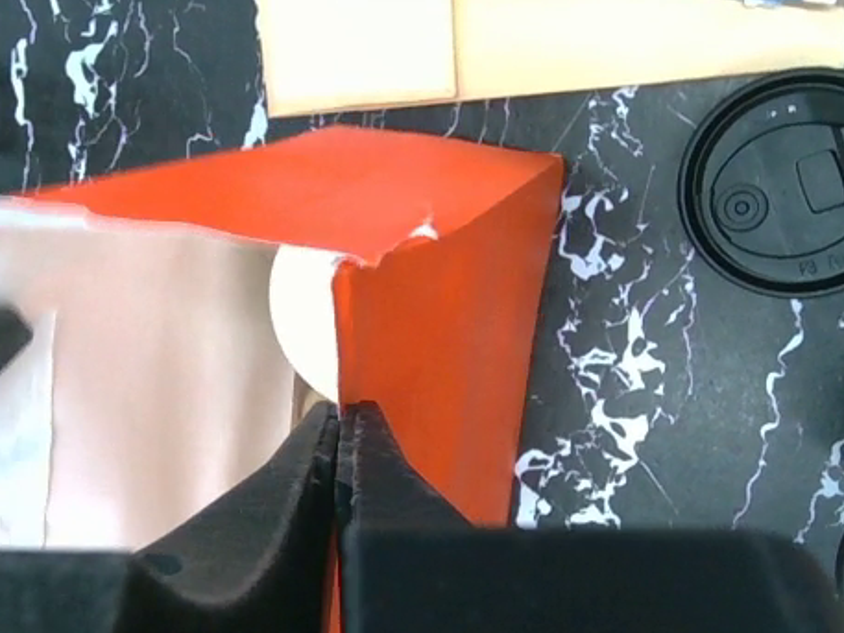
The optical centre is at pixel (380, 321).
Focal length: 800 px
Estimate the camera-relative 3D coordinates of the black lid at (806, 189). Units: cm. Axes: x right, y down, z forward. [16.1, -5.0, 30.0]
